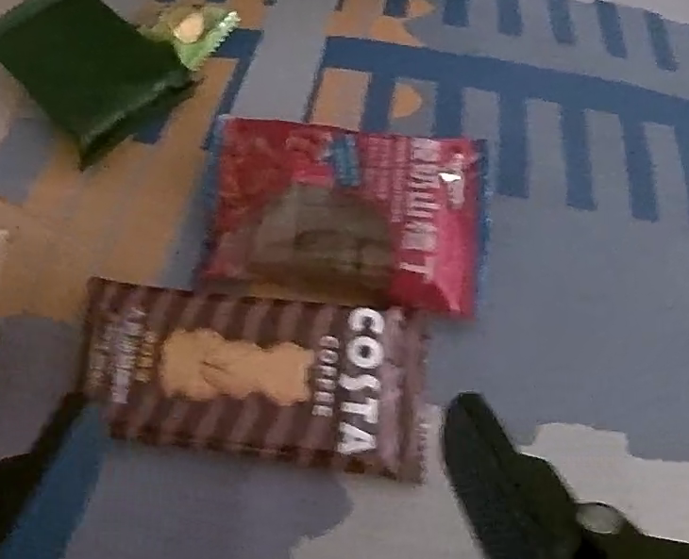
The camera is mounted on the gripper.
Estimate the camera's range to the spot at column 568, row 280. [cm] 16.2 centimeters
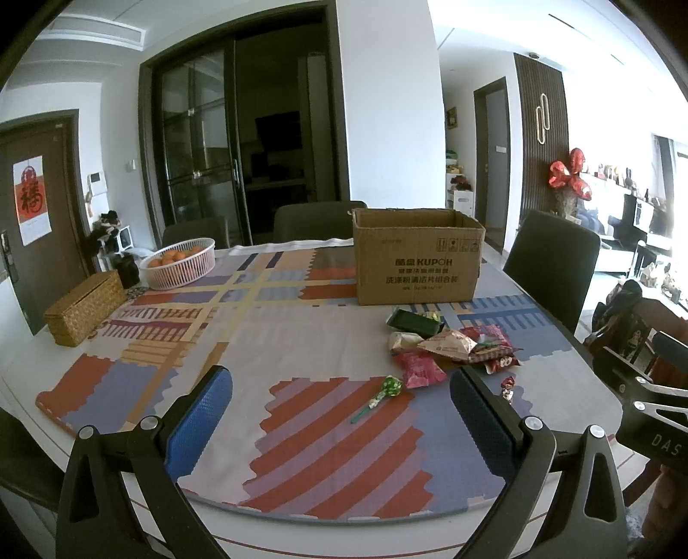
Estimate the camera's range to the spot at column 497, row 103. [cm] 222.9 centimeters
